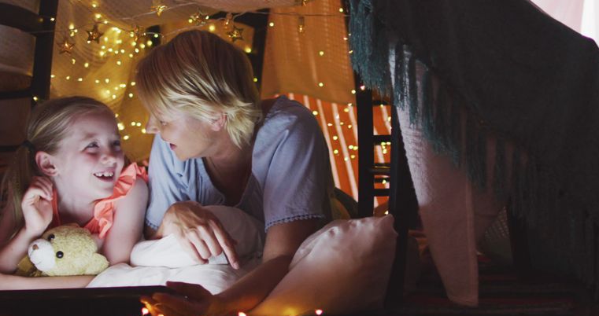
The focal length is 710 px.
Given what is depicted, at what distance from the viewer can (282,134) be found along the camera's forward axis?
1247 mm

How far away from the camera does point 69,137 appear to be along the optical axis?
1.41 metres

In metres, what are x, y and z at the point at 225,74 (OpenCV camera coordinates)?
(-0.13, -0.15, 1.26)

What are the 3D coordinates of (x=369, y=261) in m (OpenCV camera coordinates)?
(0.11, 0.16, 1.08)

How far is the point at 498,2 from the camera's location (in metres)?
1.10

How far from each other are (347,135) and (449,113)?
1.22 m

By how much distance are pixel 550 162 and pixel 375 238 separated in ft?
0.93

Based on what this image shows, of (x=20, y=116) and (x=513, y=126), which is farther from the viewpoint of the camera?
(x=20, y=116)

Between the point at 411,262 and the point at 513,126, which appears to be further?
the point at 411,262

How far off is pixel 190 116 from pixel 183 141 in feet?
0.15

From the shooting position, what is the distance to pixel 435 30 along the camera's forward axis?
1.02 meters

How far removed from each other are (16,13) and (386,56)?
38.4 inches

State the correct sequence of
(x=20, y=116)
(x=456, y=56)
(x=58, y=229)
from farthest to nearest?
1. (x=20, y=116)
2. (x=58, y=229)
3. (x=456, y=56)

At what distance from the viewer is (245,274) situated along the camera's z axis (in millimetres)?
1122

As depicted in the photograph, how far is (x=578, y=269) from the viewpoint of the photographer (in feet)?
3.57

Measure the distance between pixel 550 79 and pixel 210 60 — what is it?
571 millimetres

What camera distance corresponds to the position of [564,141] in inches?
41.8

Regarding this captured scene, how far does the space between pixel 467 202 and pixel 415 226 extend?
0.69 meters

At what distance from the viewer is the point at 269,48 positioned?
205cm

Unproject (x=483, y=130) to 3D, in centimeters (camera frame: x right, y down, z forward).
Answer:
(27, -4, 104)

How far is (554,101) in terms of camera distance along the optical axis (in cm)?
107

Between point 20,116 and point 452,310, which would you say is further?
point 20,116

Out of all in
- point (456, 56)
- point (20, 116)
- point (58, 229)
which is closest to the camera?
point (456, 56)
